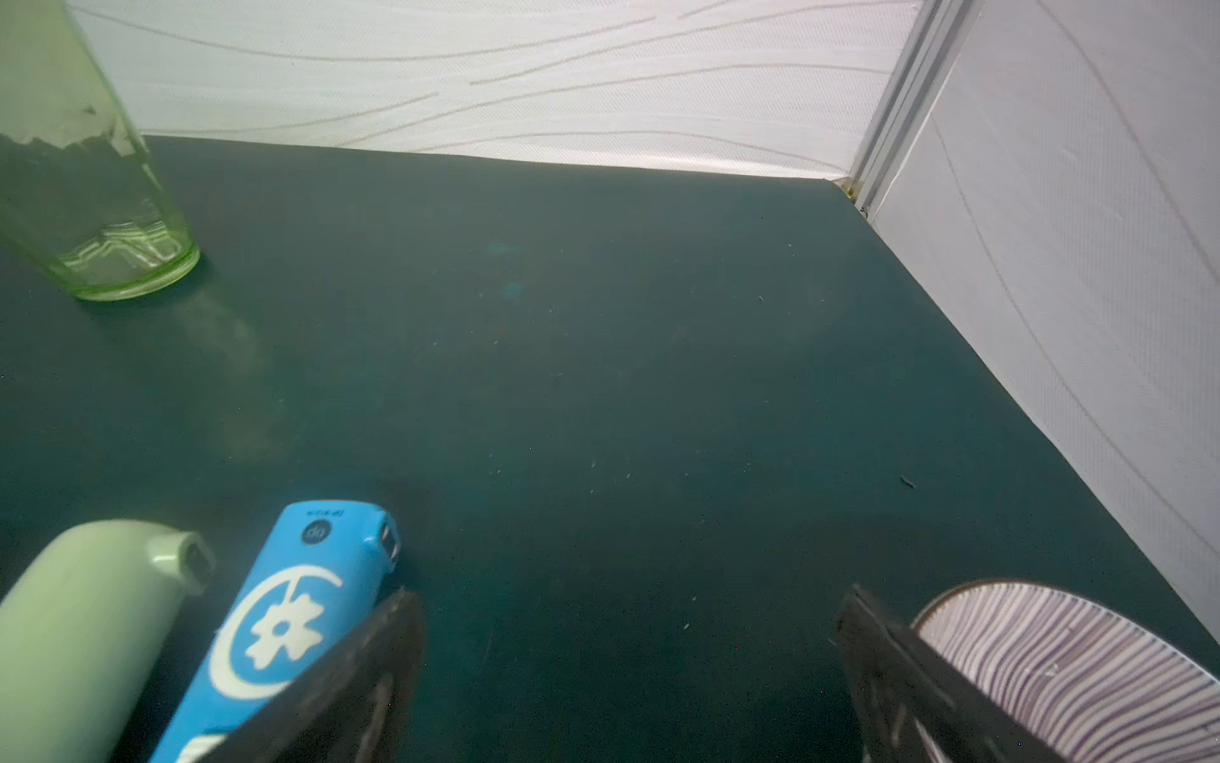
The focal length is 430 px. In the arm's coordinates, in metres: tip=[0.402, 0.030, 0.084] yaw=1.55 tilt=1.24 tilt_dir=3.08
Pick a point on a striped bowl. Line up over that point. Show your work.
Striped bowl: at (1069, 667)
Going straight down, the gripper lands at: (602, 690)
Gap right in the picture ≈ 0.131 m
Gap up in the picture ≈ 0.000 m
Picture right, in the arm's axes = (cos(yaw), sin(yaw)) = (cos(1.55), sin(1.55)) = (0.021, 1.000)
Picture up, in the arm's axes = (-sin(yaw), cos(yaw)) = (-1.000, 0.021)
Move = gap right × picture right + gap up × picture up = 0.131 × (0.021, 1.000) + 0.000 × (-1.000, 0.021) = (0.003, 0.131) m
New position = tip + move = (0.402, 0.030) + (0.003, 0.131) = (0.405, 0.161) m
Distance to move = √(0.003² + 0.131²) = 0.131 m
Already lined up (within 0.02 m)? 0.131 ≥ 0.02, so no
